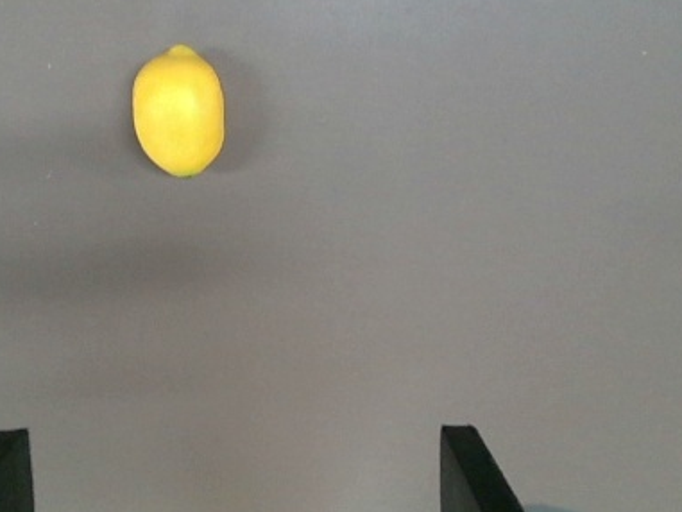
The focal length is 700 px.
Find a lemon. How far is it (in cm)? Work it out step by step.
Pixel: (179, 104)
Opposite edges: (178, 45), (178, 176)
Size in the image = 176 − 45 = 131 px
Actual size ≈ 9.1 cm
Depth = focal length × actual size ÷ size in the image = 700 × 9.1 ÷ 131 = 48.6 cm
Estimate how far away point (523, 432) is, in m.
0.59
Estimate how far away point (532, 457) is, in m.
0.60
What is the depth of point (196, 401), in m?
0.58
